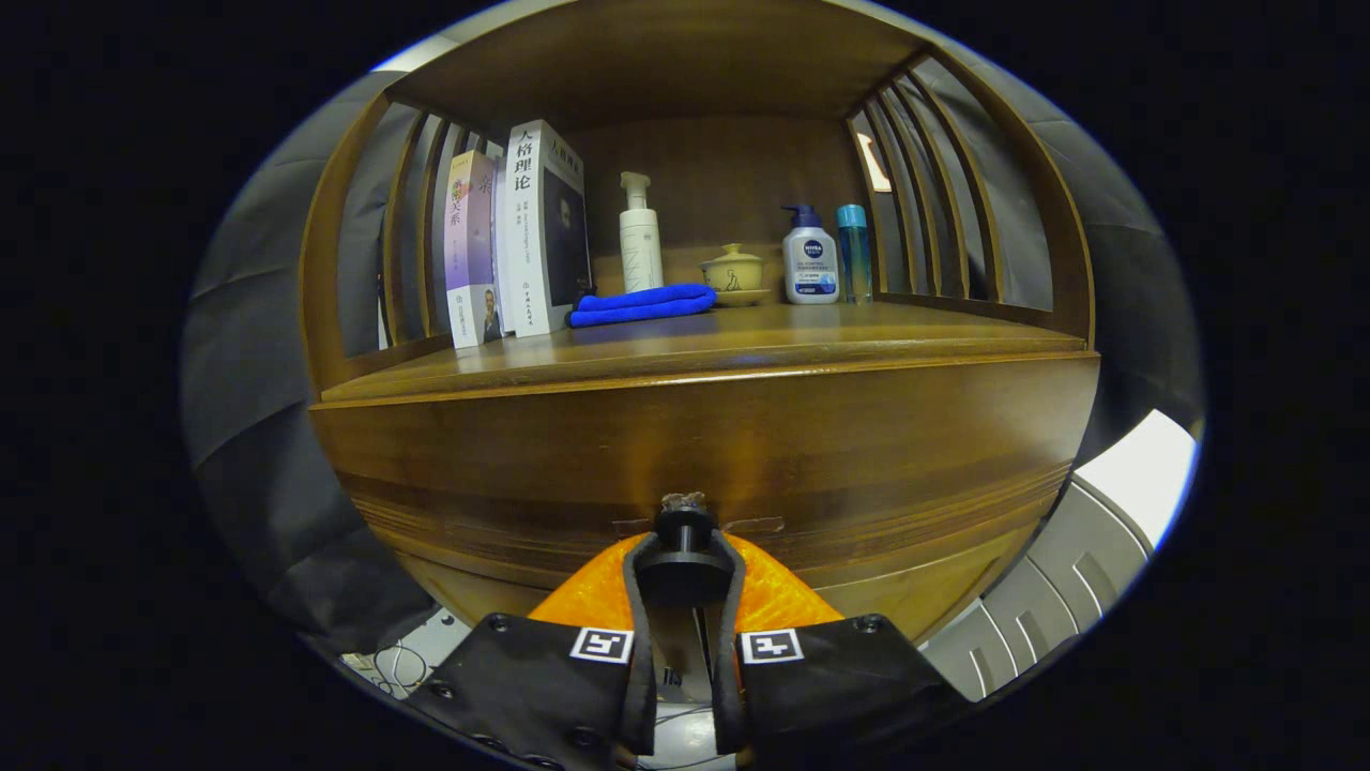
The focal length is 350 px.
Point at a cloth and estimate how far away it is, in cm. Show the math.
Pixel: (642, 304)
Edge pixels: (571, 312), (715, 296)
Apparent span = √((715 − 571)² + (312 − 296)²) = 145 px
Actual span ≈ 13.3 cm
Depth = focal length × actual span ÷ apparent span = 350 × 13.3 ÷ 145 = 32.1 cm
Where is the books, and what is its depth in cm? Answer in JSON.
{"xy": [519, 236], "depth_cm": 24.9}
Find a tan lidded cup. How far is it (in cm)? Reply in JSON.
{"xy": [733, 270], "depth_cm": 35.1}
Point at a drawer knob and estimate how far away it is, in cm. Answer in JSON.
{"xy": [683, 535], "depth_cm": 12.7}
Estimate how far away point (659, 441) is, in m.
0.13
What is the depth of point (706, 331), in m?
0.19
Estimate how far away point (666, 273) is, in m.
0.44
